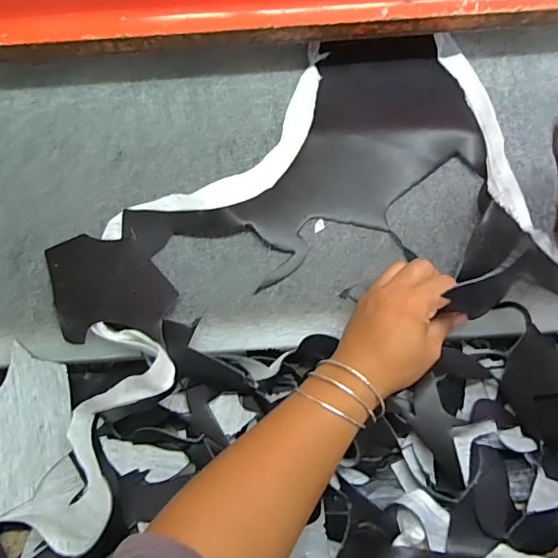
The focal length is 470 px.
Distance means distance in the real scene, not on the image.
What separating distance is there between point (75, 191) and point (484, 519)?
48.6 cm

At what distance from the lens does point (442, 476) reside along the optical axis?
0.407m

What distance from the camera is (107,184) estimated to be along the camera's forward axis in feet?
1.587

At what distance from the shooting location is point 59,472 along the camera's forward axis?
1.397 ft

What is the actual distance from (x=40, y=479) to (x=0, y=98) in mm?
388

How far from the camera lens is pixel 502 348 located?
0.449 meters

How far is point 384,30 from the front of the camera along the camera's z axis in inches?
18.23

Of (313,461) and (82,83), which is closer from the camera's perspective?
(313,461)

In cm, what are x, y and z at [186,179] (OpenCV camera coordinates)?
(-9.5, -10.2, 48.5)

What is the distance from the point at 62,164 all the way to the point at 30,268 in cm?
11.2

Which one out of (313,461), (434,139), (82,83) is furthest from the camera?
(82,83)

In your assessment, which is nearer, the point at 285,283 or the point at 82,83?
the point at 285,283

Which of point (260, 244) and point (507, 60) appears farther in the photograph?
point (507, 60)

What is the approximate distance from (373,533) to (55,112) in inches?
20.39

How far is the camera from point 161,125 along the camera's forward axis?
50.1 cm

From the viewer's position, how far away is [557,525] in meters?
0.400

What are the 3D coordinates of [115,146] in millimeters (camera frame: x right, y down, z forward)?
(-172, -140, 495)

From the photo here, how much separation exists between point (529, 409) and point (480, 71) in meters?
0.360

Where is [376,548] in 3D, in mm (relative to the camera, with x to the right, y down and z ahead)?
(82, 227, 404)

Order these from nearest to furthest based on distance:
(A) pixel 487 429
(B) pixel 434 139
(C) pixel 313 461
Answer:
(C) pixel 313 461
(A) pixel 487 429
(B) pixel 434 139

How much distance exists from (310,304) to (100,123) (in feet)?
0.971

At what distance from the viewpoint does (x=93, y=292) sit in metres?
0.445

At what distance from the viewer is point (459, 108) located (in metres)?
0.491
